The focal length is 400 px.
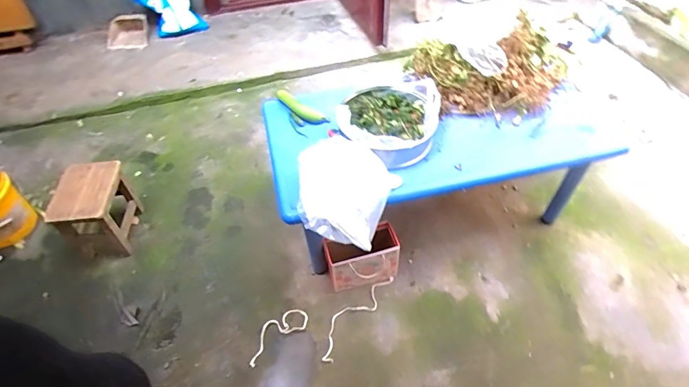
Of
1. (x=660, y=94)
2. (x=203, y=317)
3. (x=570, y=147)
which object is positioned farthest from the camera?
(x=660, y=94)

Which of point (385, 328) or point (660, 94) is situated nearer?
point (385, 328)

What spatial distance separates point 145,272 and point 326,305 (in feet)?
2.322

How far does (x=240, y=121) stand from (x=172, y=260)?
86.7 cm

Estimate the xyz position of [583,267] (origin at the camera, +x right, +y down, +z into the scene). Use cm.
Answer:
(88.2, 27.5, 146.5)

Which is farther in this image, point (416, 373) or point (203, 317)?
point (203, 317)

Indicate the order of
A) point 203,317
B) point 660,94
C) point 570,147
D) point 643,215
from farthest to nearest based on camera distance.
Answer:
point 660,94, point 643,215, point 203,317, point 570,147

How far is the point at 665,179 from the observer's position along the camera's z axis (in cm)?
175.9

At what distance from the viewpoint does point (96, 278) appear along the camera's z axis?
4.978ft

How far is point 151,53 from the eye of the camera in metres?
2.357

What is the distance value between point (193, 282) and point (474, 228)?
1108mm

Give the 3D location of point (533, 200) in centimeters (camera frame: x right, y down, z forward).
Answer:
(80.5, 2.9, 168.9)

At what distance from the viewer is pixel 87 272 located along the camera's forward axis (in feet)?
4.977

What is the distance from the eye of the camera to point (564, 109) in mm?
1411

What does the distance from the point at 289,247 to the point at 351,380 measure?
551 mm

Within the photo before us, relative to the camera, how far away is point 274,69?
2.451 meters

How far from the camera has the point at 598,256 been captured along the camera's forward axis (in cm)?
150.9

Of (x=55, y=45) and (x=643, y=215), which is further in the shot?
(x=55, y=45)

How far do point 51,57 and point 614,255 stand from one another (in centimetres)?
289.4

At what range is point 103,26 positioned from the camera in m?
2.317

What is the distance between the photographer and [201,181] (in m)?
1.806

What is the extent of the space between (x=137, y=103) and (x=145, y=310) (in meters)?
1.173

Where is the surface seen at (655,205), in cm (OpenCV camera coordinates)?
(133.1, 5.0, 169.9)
